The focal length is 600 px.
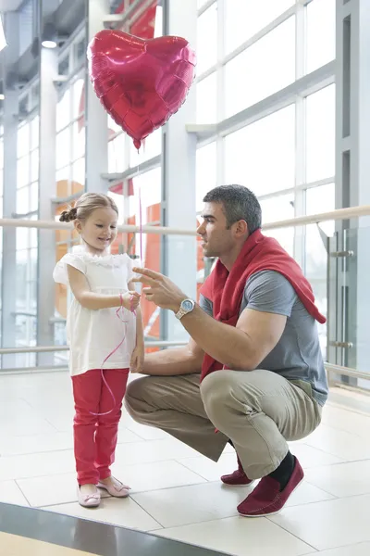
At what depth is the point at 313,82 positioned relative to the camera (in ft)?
16.9

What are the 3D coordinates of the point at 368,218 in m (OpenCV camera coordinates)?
(1.02, -0.33, 3.33)

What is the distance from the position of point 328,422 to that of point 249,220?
4.40ft

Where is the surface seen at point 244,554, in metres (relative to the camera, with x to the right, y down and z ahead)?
(0.14, 0.64, 1.38)

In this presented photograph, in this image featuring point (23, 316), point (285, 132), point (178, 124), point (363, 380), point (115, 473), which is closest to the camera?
point (115, 473)

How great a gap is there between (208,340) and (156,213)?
6.41 m

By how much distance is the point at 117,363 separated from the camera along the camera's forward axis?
1.78m

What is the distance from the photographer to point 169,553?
4.49ft

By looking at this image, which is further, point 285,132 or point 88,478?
point 285,132

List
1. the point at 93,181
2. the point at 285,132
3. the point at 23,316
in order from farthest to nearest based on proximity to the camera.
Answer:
1. the point at 93,181
2. the point at 285,132
3. the point at 23,316

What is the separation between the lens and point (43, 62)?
9.91 m

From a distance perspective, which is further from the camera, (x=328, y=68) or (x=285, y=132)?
(x=285, y=132)

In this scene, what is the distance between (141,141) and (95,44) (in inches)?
13.3

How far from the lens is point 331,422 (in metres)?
2.74

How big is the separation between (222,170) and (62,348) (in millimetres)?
3770

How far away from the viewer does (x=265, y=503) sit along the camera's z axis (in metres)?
1.64

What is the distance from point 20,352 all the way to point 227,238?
2472mm

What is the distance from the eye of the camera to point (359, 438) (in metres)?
2.46

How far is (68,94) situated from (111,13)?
1.68 m

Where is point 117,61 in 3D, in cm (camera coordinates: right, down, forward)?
(-21, -68, 189)

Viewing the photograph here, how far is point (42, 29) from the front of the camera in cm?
941

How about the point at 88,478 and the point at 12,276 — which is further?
the point at 12,276

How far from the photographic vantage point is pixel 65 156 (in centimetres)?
1012
